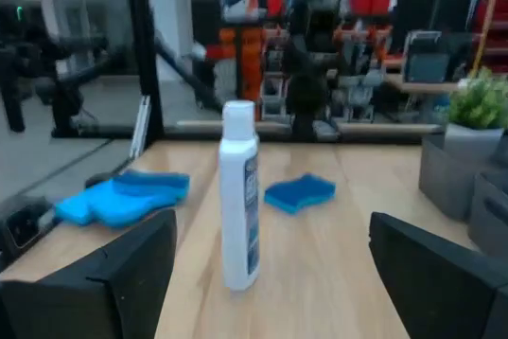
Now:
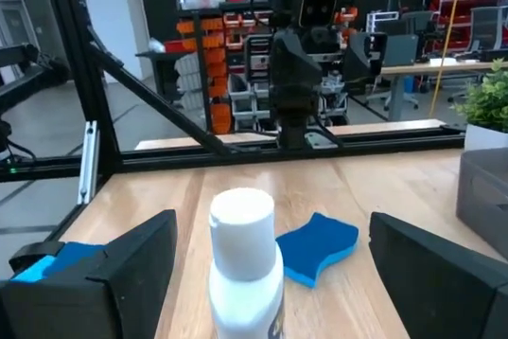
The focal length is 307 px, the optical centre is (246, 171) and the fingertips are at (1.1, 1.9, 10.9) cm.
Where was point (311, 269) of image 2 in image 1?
[295, 201]
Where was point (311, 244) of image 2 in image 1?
[299, 190]
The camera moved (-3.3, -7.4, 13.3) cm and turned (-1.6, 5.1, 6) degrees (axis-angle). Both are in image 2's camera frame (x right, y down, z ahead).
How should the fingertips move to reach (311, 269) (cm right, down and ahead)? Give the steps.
Match in image 1: (295, 201)
Lens distortion: small
Corrected for the turn = (295, 201) rotated by (1.6, -5.1, -6) degrees = (270, 188)
Shift in y = 188 - 269 = -81 px
Pixels from centre = 188 - 171 = 17 px
Depth = (focal length * move down - pixels from centre * move ahead) / shift = (307 * (-7.4) - 17 * 13.3) / (-81) = (-2271.8 - 226.1) / (-81) = -2497.9 / (-81) = 30.8 cm
Right of the camera = (x - centre x) * depth / focal length = (311 - 246) * 30.8 / 307 = 6.5 cm
Down from the camera = (y - centre y) * depth / focal length = (269 - 171) * 30.8 / 307 = 9.8 cm
From the fingertips = (right, down, depth) - fingertips = (6.5, 9.8, 30.8) - (1.1, 1.9, 10.9) = (5.4, 7.9, 19.9) cm
Would the fingertips close on that exact spot? no
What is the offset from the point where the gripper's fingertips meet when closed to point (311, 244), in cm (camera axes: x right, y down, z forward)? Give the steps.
Match in image 1: (299, 190)
Lens distortion: small
Corrected for the turn = (299, 190) rotated by (1.6, -5.1, -6) degrees = (272, 177)
Shift in y = 177 - 244 = -67 px
Pixels from centre = 177 - 171 = 6 px
Depth = (focal length * move down - pixels from centre * move ahead) / shift = (307 * (-7.4) - 6 * 13.3) / (-67) = (-2271.8 - 79.8) / (-67) = -2351.6 / (-67) = 35.1 cm
Right of the camera ~ 7.5 cm
Down from the camera ~ 8.5 cm
From the fingertips = (right, down, depth) - fingertips = (7.5, 8.5, 35.1) - (1.1, 1.9, 10.9) = (6.4, 6.6, 24.2) cm
Would the fingertips close on that exact spot? no
